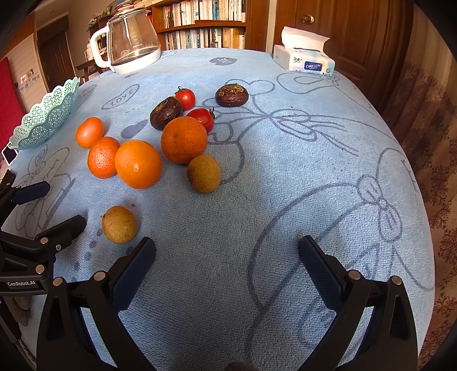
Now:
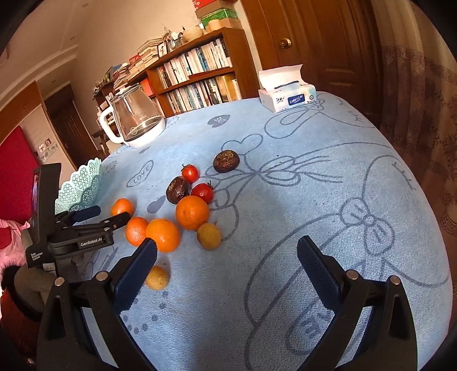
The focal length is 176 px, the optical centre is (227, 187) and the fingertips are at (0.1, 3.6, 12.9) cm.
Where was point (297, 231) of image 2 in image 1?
[315, 191]
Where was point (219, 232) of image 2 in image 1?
[220, 170]
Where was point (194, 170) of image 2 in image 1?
[191, 95]
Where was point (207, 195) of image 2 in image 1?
[207, 123]
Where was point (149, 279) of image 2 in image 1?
[109, 228]
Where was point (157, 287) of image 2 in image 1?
[119, 241]
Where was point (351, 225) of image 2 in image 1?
[367, 202]
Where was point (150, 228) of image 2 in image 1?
[122, 152]
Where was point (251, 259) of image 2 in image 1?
[259, 216]
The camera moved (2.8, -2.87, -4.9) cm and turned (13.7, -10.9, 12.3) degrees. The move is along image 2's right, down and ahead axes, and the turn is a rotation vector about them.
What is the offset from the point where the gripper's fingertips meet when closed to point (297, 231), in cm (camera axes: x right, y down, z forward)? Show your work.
Same point in image 1: (315, 191)
Lens distortion: small
Without the rotation = (315, 191) rotated by (-13.7, 10.9, -12.3) degrees = (368, 211)
Shift in x = 368 − 297 = 71 px
Pixels from centre = 368 − 227 = 141 px
Depth = (focal length × move right − pixels from centre × move ahead) / shift = (176 × 2.8 − 141 × (-4.9)) / 71 = (492.8 − (-690.9)) / 71 = 1183.7 / 71 = 16.7 cm
Right of the camera ≈ 7.2 cm
Down from the camera ≈ 4.4 cm
Offset = (right, down, depth) − fingertips = (7.2, 4.4, 16.7) − (0.1, 3.6, 12.9) = (7.1, 0.8, 3.8) cm
Between the fingers? no
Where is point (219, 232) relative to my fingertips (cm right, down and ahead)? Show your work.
Same point in image 1: (220, 170)
Lens distortion: small
Without the rotation = (220, 170) rotated by (-13.7, 10.9, -12.3) degrees = (255, 210)
Shift in x = 255 − 219 = 36 px
Pixels from centre = 255 − 227 = 28 px
Depth = (focal length × move right − pixels from centre × move ahead) / shift = (176 × 2.8 − 28 × (-4.9)) / 36 = (492.8 − (-137.2)) / 36 = 630 / 36 = 17.5 cm
Right of the camera = (x − centre x) × depth / focal length = (219 − 227) × 17.5 / 176 = -0.8 cm
Down from the camera = (y − centre y) × depth / focal length = (232 − 187) × 17.5 / 176 = 4.5 cm
Offset = (right, down, depth) − fingertips = (-0.8, 4.5, 17.5) − (0.1, 3.6, 12.9) = (-0.9, 0.9, 4.6) cm
Between the fingers? no
